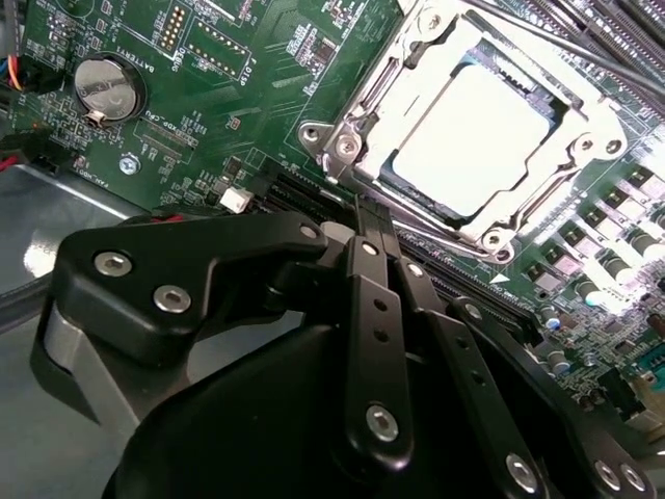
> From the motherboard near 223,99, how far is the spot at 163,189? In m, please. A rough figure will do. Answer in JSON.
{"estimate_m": 0.04}
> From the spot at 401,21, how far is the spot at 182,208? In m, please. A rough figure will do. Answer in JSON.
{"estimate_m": 0.10}
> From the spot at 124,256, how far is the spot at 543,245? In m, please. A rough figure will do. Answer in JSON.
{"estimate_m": 0.16}
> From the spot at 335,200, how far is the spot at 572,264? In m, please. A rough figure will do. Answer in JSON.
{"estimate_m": 0.10}
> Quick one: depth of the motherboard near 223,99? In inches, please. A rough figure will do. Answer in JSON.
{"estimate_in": 6}
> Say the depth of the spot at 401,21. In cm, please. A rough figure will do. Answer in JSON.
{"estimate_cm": 13}
